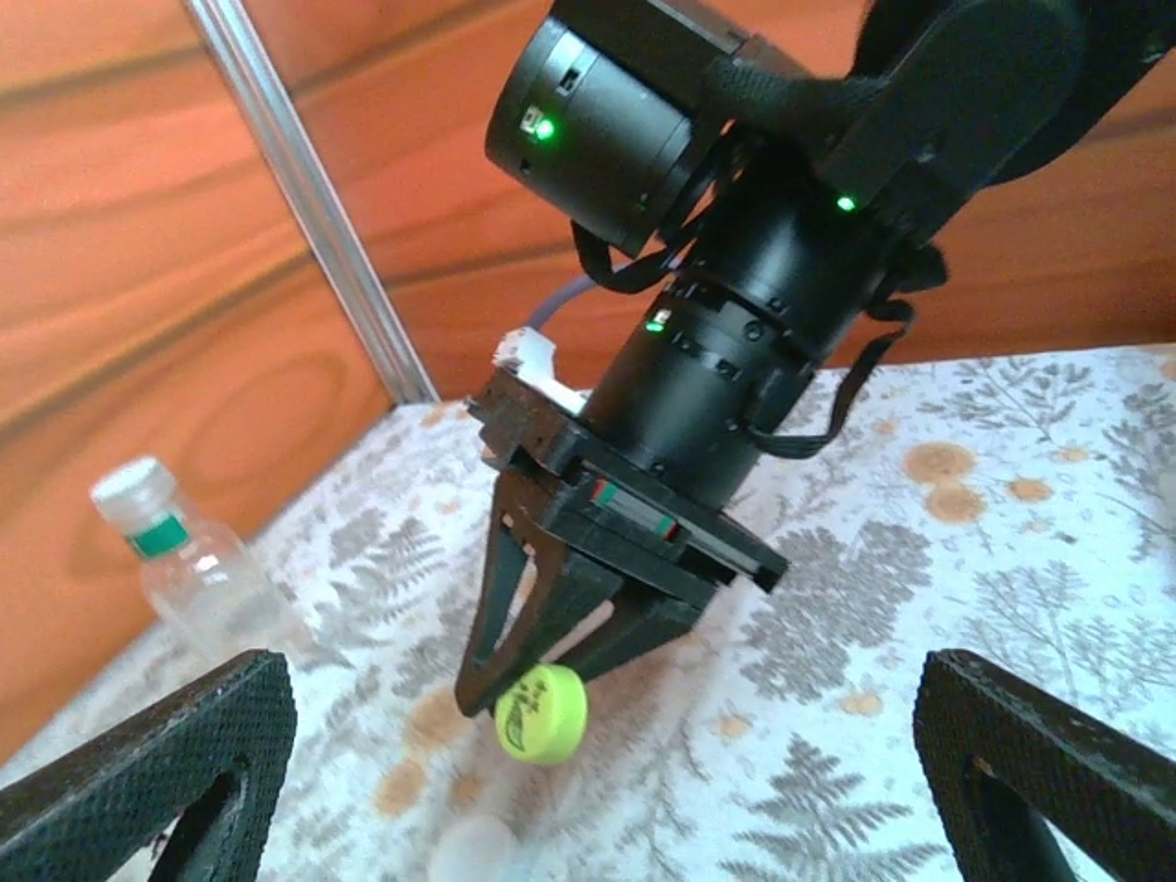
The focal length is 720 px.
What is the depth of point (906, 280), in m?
0.222
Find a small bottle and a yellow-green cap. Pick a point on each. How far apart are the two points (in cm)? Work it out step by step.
Small bottle: at (203, 579), depth ≈ 42.0 cm
Yellow-green cap: at (541, 715), depth ≈ 21.6 cm
Difference in the image plane ≈ 21.3 cm
Depth difference = 42.0 - 21.6 = 20.4 cm
Straight-line distance = √(difference in the image plane² + depth difference²) = √(21.3² + 20.4²) = 29.5 cm
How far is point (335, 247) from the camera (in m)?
0.760
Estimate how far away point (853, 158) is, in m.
0.169
